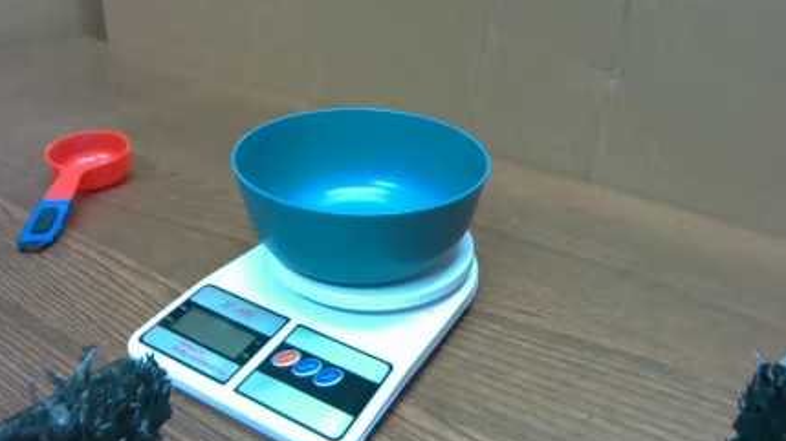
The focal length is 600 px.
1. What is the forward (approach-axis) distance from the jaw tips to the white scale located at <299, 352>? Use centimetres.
19.2cm
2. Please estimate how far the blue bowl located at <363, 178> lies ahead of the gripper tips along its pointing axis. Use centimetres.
35.6cm
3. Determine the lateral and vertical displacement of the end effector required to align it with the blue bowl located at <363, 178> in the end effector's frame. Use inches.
3.1in left, 5.0in down
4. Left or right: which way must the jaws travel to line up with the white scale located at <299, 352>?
left
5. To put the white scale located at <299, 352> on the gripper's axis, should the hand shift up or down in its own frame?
down
